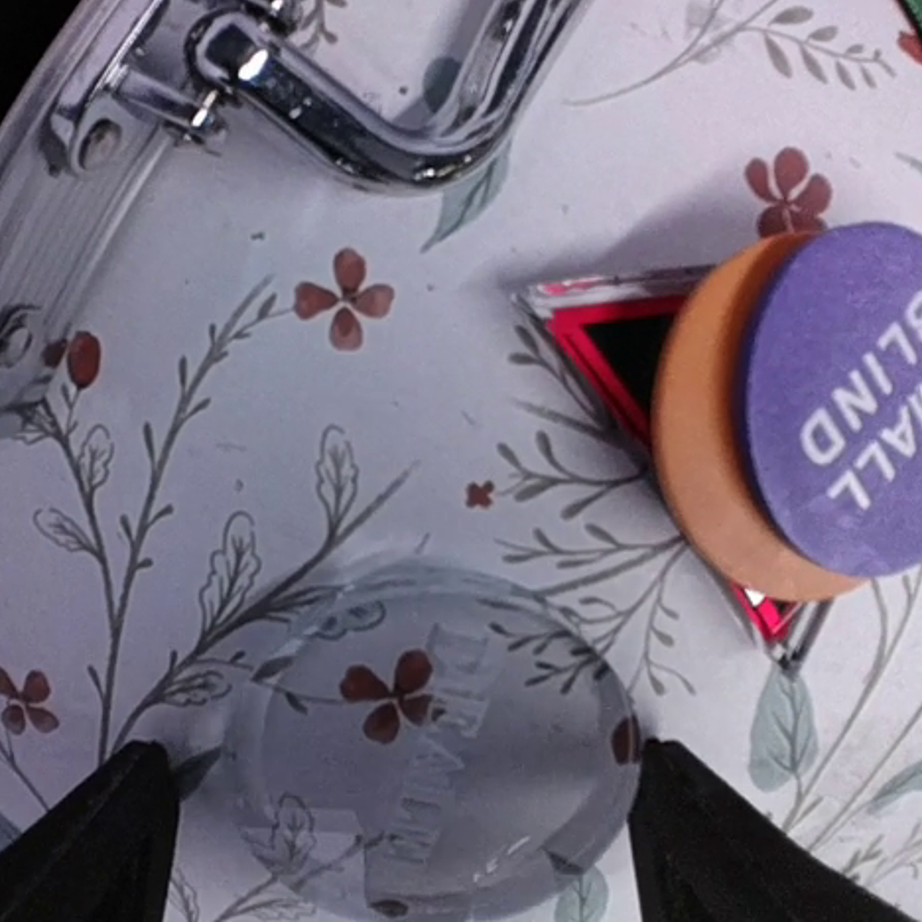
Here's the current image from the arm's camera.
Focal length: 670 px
fingertip line-up move for the purple small blind disc at (867, 375)	Right: 0.058 m, up: 0.064 m
alignment offset from the tool axis to the orange disc at (714, 507)	Right: 0.038 m, up: 0.047 m
